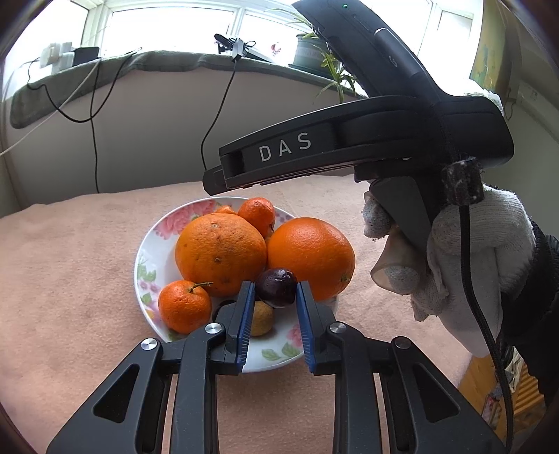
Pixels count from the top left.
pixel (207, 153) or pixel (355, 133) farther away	pixel (207, 153)
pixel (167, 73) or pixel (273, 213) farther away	pixel (167, 73)
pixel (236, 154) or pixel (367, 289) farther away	pixel (367, 289)
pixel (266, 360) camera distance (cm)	12.5
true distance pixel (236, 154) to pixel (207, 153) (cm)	36.3
